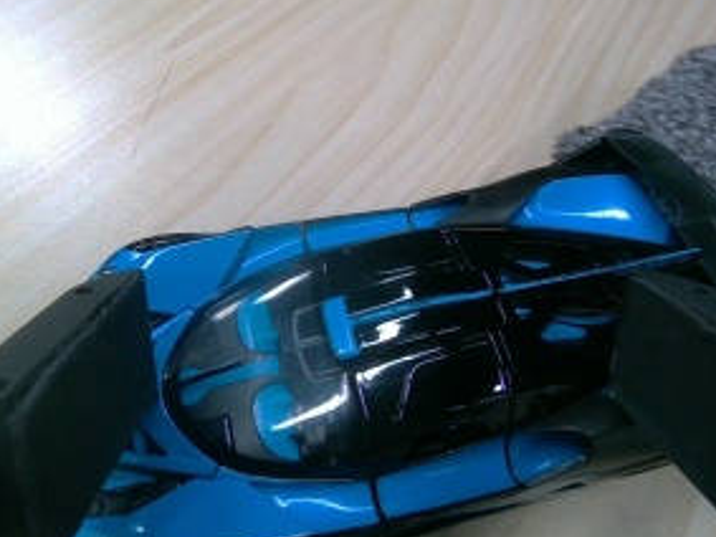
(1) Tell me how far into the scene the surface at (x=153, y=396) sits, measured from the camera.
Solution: Around 96 millimeters.
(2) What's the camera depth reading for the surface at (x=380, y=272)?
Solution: Depth: 102 millimeters.
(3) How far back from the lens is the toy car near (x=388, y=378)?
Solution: Roughly 91 millimeters from the viewpoint.
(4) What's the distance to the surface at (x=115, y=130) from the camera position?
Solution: Close to 161 millimeters.
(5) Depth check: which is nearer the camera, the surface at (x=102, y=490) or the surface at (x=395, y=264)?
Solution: The surface at (x=102, y=490) is the nearer one.
